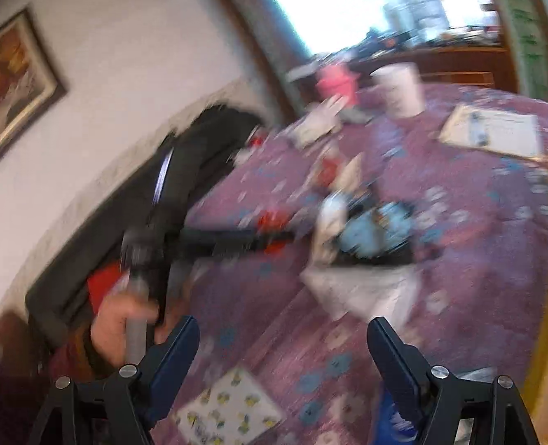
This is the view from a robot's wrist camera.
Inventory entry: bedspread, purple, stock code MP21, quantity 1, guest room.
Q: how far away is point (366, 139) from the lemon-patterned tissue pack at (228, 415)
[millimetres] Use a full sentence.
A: The distance from the lemon-patterned tissue pack at (228, 415) to point (366, 139) is 469 mm.
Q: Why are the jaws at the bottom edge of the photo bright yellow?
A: They're black, not yellow.
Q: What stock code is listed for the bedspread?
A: MP21
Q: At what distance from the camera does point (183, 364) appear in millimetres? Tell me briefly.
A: Point (183, 364) lies at roughly 86 mm from the camera.
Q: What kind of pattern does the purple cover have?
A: It has a pattern of pale, flower-like patches scattered over it.
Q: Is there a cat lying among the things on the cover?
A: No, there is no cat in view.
